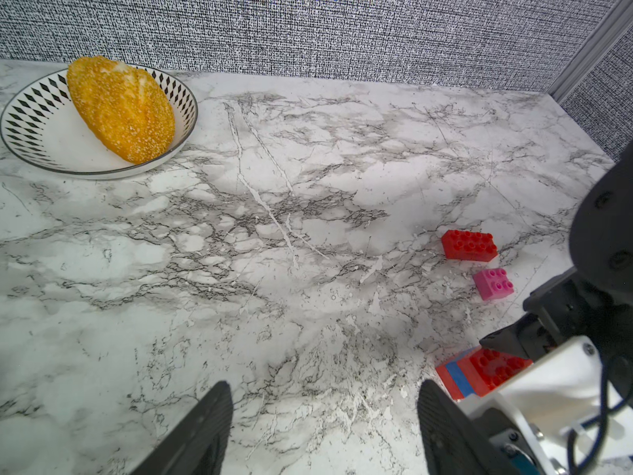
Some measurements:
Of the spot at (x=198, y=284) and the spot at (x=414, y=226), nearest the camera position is the spot at (x=198, y=284).
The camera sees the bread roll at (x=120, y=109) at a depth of 293 millimetres.
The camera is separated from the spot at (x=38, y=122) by 327 millimetres.
